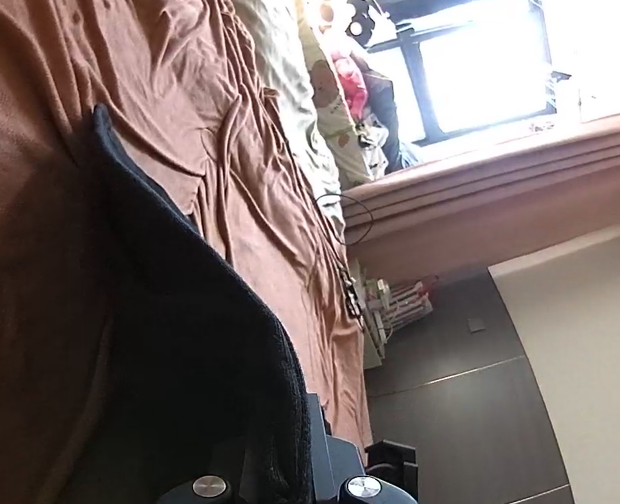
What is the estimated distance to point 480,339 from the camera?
6.657 ft

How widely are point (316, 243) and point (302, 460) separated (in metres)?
0.836

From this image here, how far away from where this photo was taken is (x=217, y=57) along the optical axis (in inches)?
26.39

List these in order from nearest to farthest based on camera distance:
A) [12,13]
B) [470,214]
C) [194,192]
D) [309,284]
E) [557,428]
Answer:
[12,13], [194,192], [309,284], [557,428], [470,214]

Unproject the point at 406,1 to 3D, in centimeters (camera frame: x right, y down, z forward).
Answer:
(48.4, -122.7, 171.7)

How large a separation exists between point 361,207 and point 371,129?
0.389m

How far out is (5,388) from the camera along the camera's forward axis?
0.153 m

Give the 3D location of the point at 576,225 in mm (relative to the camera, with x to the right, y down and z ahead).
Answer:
(1566, -199, 2071)

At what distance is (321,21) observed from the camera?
1530mm

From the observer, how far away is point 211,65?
629 mm

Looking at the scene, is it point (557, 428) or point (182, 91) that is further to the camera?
point (557, 428)

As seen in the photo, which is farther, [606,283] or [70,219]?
[606,283]

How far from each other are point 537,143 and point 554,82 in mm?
918

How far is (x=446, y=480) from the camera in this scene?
5.060 feet

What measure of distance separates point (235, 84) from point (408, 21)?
1.552 meters

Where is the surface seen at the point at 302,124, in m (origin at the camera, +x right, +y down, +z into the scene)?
(-0.019, -0.420, 1.320)

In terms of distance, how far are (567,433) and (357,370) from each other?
1.291 metres

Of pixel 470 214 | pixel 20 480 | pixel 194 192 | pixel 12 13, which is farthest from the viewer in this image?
pixel 470 214

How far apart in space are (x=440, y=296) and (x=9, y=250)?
2.331 m

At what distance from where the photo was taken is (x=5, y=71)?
0.672ft

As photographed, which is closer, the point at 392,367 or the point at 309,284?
the point at 309,284

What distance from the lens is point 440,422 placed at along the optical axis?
176.5cm

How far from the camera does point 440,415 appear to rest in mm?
1787
